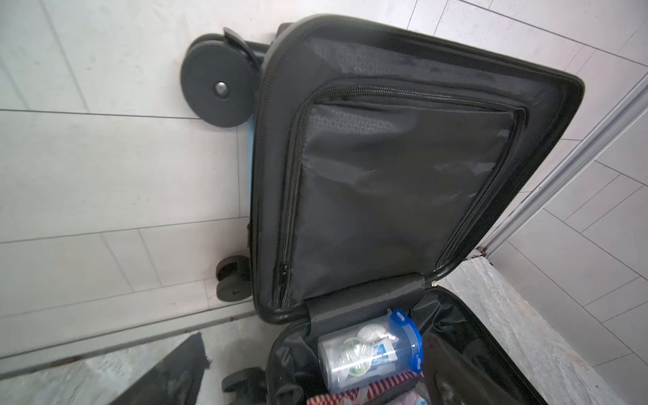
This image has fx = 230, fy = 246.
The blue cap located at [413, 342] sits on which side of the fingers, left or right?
right

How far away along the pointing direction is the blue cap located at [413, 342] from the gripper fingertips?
16.5 centimetres

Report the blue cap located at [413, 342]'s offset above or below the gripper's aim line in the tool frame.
down 24.0 centimetres

